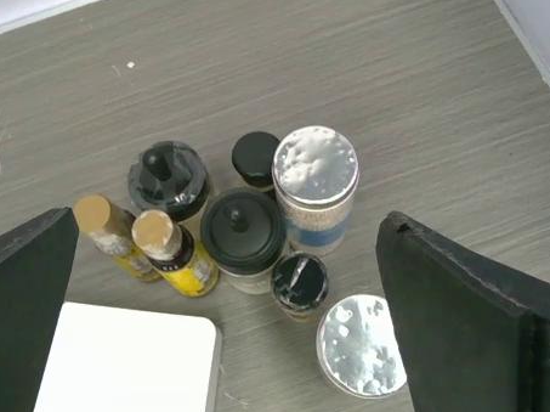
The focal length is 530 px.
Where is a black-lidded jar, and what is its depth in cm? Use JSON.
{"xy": [243, 225], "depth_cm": 36.7}
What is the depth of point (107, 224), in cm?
35.6
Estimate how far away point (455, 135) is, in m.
0.502
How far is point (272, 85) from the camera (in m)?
0.553
